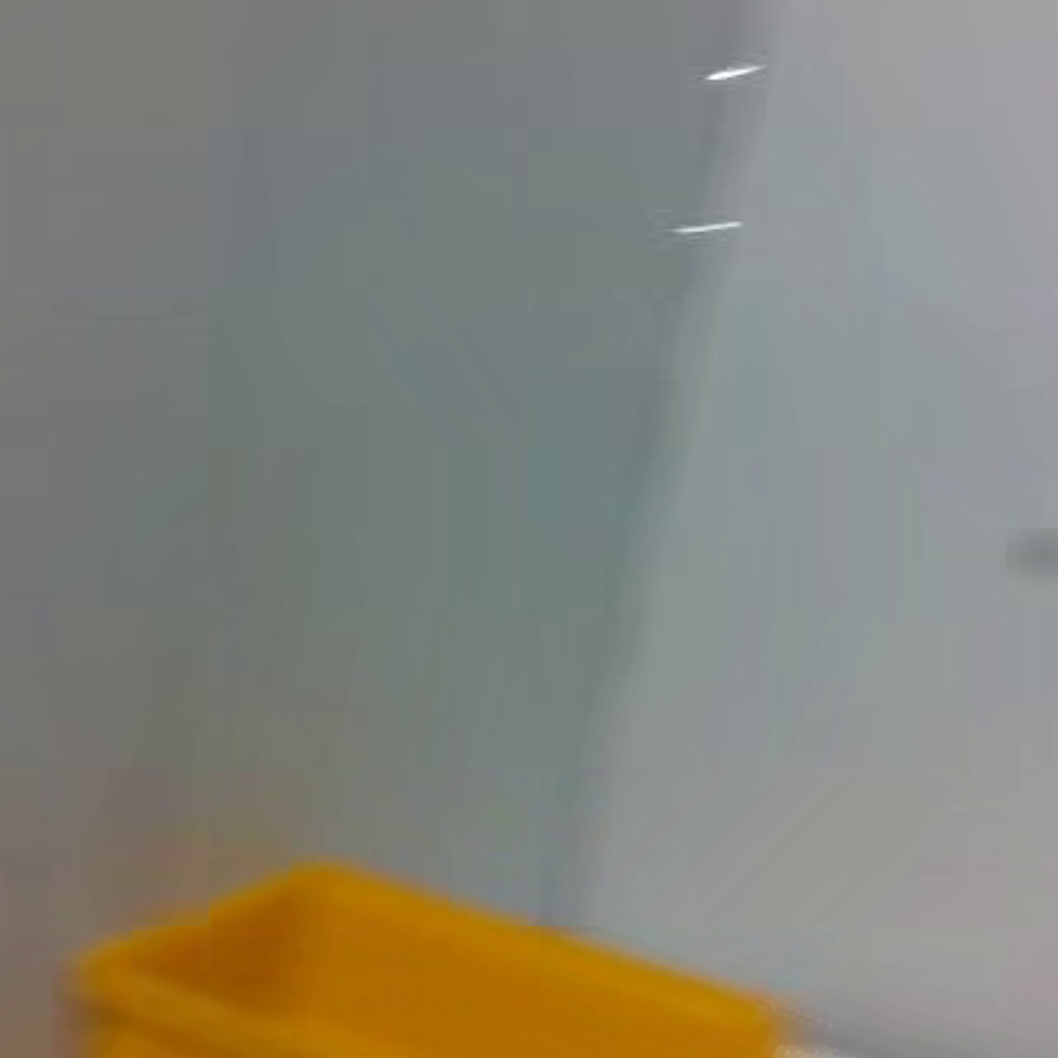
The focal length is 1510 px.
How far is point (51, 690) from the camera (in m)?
0.427
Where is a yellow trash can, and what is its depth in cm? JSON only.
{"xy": [419, 1044], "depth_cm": 55.6}
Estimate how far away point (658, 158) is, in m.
0.702
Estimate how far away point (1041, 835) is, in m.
0.747
